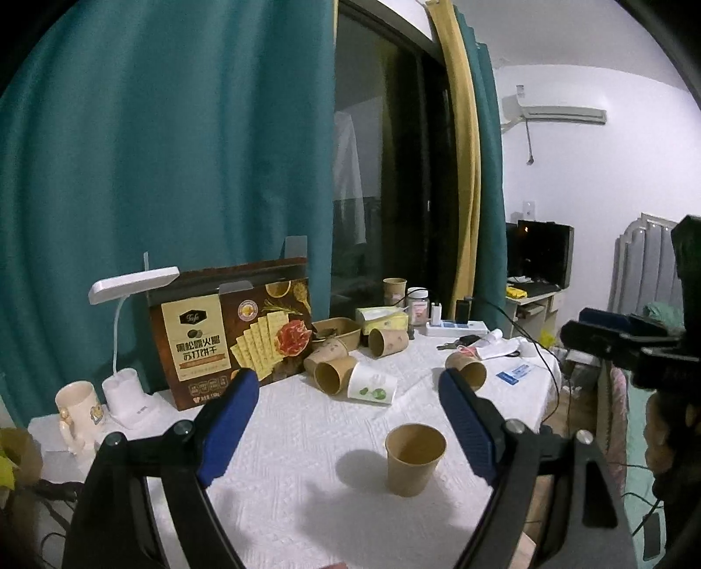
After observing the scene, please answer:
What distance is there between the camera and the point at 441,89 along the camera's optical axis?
1076 millimetres

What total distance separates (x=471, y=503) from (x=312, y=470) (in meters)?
0.22

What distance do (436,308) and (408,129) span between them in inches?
40.40

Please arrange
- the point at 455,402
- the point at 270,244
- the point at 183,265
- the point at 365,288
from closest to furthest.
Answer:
1. the point at 455,402
2. the point at 183,265
3. the point at 270,244
4. the point at 365,288

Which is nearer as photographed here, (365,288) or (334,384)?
(334,384)

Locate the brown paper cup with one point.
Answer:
(414, 458)

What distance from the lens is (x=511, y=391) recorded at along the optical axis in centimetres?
46.3

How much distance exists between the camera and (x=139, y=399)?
1.246 ft

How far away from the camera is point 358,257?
1.58m

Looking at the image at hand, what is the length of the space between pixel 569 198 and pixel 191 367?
93.52 inches

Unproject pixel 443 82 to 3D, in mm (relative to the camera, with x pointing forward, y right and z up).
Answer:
(1062, 528, 1192)

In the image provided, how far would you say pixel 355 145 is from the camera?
1.45 meters

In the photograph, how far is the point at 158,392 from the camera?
45.5 cm

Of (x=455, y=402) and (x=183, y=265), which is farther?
(x=183, y=265)

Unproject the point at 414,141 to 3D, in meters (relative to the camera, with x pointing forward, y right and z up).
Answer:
(1.191, 0.346, 0.810)

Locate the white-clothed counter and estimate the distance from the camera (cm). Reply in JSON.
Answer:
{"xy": [307, 442], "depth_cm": 37.8}

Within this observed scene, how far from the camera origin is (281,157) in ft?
1.79

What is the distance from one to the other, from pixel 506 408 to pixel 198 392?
0.59 m

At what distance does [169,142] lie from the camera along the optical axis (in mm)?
381
